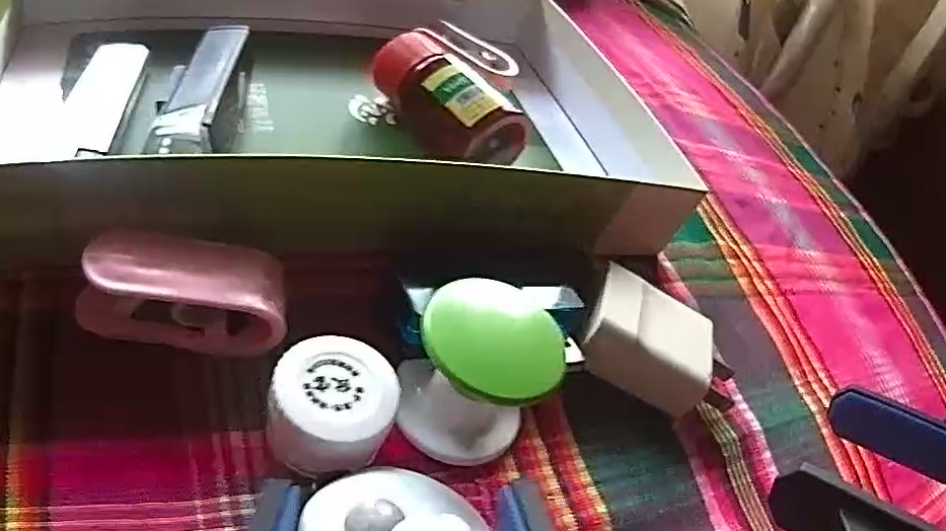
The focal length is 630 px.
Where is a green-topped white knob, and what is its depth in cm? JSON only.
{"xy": [485, 363], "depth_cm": 12.7}
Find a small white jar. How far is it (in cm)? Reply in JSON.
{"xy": [332, 401], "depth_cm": 12.6}
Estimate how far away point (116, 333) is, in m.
0.134
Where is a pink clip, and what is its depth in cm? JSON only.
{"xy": [185, 291], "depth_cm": 12.7}
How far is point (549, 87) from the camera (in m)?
0.271
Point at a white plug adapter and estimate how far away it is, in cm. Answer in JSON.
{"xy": [651, 347], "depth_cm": 16.0}
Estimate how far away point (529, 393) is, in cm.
12.6
